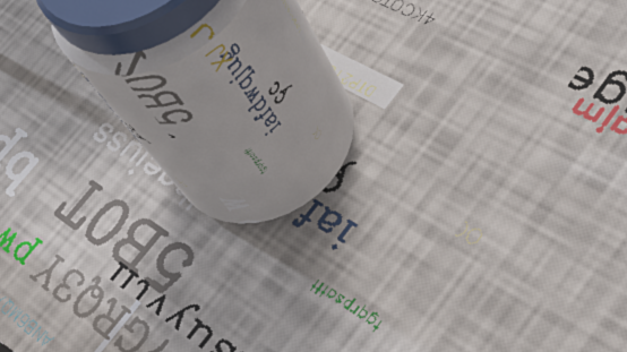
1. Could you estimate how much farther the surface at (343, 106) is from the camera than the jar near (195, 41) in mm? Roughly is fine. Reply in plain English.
The offset in depth of the surface at (343, 106) relative to the jar near (195, 41) is 86mm.
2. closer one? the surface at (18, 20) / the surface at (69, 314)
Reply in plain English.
Of the surface at (18, 20) and the surface at (69, 314), the one in front from the camera's view is the surface at (69, 314).
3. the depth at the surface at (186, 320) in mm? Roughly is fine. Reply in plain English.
From where the picture was taken, the surface at (186, 320) is about 462mm away.
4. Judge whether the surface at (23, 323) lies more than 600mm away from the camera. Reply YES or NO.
NO
